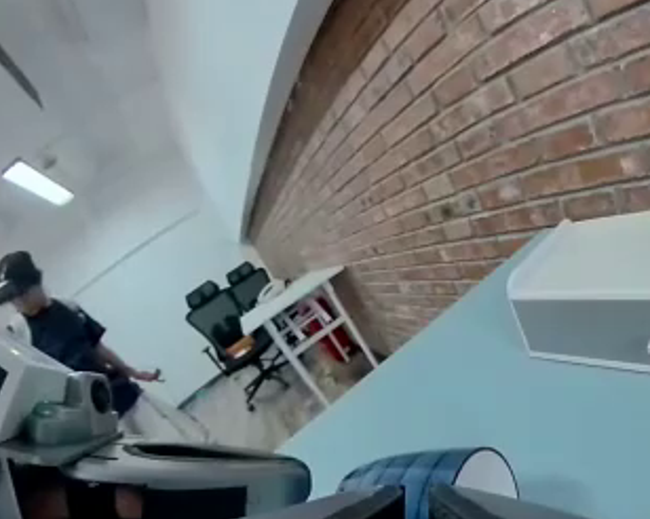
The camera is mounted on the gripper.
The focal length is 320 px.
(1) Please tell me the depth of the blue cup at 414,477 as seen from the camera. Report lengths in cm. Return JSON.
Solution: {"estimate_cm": 12.1}
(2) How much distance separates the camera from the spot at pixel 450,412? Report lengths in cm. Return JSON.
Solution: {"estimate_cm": 24.7}
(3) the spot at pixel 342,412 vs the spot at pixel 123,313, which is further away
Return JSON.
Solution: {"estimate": "spot at pixel 123,313"}
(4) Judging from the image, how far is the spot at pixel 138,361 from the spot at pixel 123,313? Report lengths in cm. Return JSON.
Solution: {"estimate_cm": 59.8}
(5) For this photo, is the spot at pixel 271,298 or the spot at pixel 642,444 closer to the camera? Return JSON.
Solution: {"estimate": "spot at pixel 642,444"}
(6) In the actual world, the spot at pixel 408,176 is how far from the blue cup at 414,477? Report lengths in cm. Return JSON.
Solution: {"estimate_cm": 80.5}
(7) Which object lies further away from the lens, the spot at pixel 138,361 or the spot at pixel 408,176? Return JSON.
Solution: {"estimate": "spot at pixel 138,361"}
